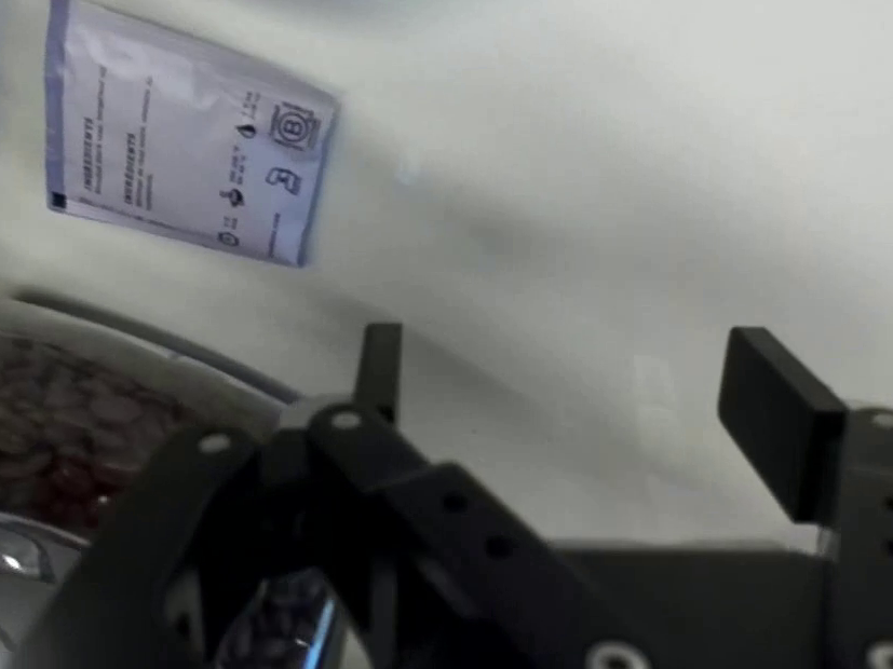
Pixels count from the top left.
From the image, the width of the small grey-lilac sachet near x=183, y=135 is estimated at 8 cm.
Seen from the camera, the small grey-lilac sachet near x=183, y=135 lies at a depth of 22 cm.
